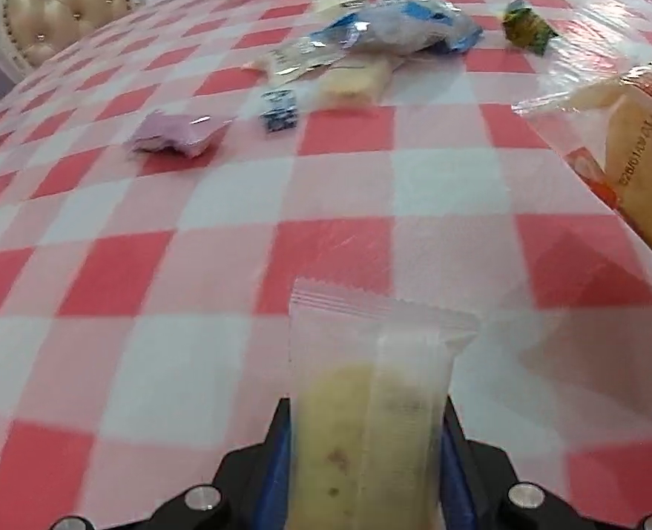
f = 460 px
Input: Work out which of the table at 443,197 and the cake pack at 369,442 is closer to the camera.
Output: cake pack
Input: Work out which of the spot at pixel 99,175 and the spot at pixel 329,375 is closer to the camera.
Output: spot at pixel 329,375
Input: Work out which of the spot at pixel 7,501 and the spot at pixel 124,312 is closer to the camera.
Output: spot at pixel 7,501
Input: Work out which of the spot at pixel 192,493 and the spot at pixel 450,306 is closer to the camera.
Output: spot at pixel 192,493
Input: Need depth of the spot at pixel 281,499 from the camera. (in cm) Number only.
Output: 9.0
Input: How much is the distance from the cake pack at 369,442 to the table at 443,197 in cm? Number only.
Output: 14.1
